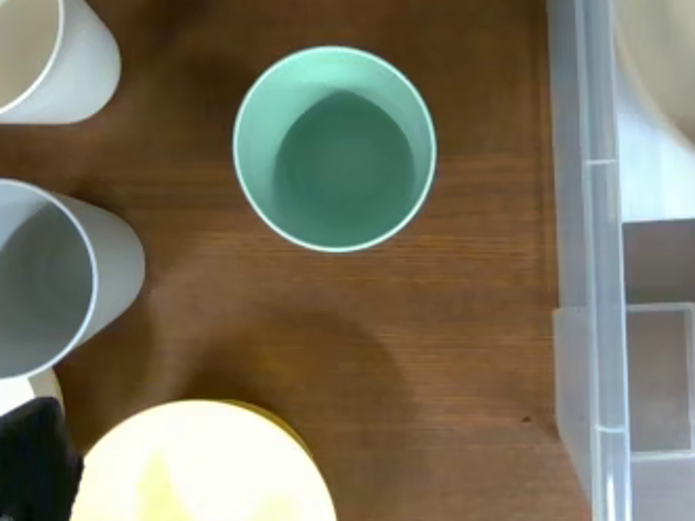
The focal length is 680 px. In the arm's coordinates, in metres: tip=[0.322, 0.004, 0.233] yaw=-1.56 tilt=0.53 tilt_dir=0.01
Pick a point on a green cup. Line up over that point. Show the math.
Green cup: at (332, 135)
Spot straight below the gripper: (403, 294)
Error right in the picture ≈ -0.035 m
Error up in the picture ≈ 0.077 m
Picture right, in the arm's axes = (cos(yaw), sin(yaw)) = (cos(-1.56), sin(-1.56)) = (0.011, -1.000)
Picture up, in the arm's axes = (-sin(yaw), cos(yaw)) = (1.000, 0.011)
Move = error right · picture right + error up · picture up = -0.035 · (0.011, -1.000) + 0.077 · (1.000, 0.011) = (0.077, 0.036) m
Target = tip + move = (0.322, 0.004) + (0.077, 0.036) = (0.399, 0.040) m
Length of the move = √(0.077² + 0.036²) = 0.085 m
Lined up before the move (within 0.02 m)? 0.085 ≥ 0.02, so no
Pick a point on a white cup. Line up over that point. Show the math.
White cup: at (19, 261)
Spot straight below the gripper: (403, 294)
Error right in the picture ≈ -0.182 m
Error up in the picture ≈ 0.015 m
Picture right, in the arm's axes = (cos(yaw), sin(yaw)) = (cos(-1.56), sin(-1.56)) = (0.011, -1.000)
Picture up, in the arm's axes = (-sin(yaw), cos(yaw)) = (1.000, 0.011)
Move = error right · picture right + error up · picture up = -0.182 · (0.011, -1.000) + 0.015 · (1.000, 0.011) = (0.013, 0.182) m
Target = tip + move = (0.322, 0.004) + (0.013, 0.182) = (0.335, 0.186) m
Length of the move = √(0.013² + 0.182²) = 0.182 m
Lined up before the move (within 0.02 m)? 0.182 ≥ 0.02, so no
